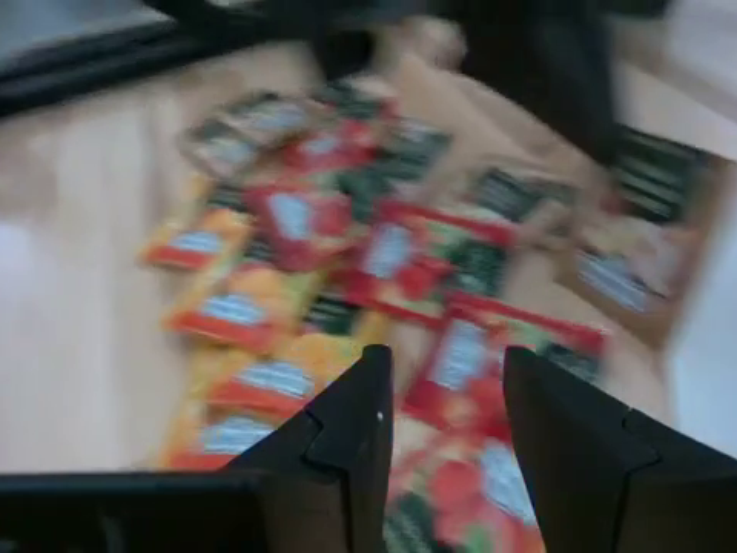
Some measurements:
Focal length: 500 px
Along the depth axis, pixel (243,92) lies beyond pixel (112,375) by 0.173 m.
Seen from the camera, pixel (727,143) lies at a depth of 0.291 m.
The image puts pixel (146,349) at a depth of 0.250 m.
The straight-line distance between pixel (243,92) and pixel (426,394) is 0.314 m.
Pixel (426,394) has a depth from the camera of 0.208 m.
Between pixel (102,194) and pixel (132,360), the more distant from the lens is pixel (102,194).
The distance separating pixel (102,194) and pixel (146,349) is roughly 0.150 m.
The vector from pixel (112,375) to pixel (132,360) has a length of 0.011 m.
